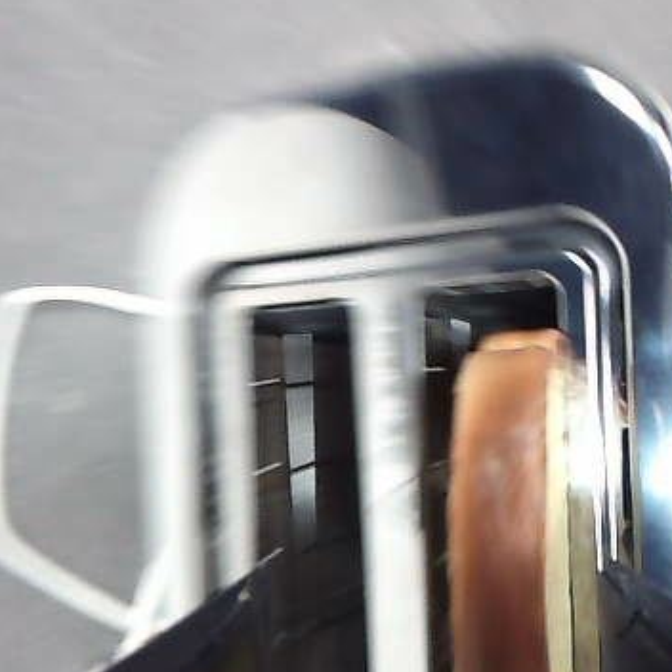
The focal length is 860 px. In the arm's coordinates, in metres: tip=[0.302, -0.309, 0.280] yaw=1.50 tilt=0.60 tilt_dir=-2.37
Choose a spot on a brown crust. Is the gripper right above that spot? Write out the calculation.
Brown crust: at (497, 455)
Spot straight below the gripper: (557, 577)
Offset right in the picture ≈ -0.012 m
Offset up in the picture ≈ 0.023 m
Picture right, in the arm's axes = (cos(yaw), sin(yaw)) = (cos(1.50), sin(1.50)) = (0.071, 0.997)
Picture up, in the arm's axes = (-sin(yaw), cos(yaw)) = (-0.997, 0.071)
Move = offset right · picture right + offset up · picture up = -0.012 · (0.071, 0.997) + 0.023 · (-0.997, 0.071) = (-0.024, -0.010) m
Goal = tip + move = (0.302, -0.309) + (-0.024, -0.010) = (0.278, -0.319) m
Length of the move = √((-0.024)² + (-0.010)²) = 0.026 m
Lined up (within 0.02 m)? 0.026 ≥ 0.02, so no
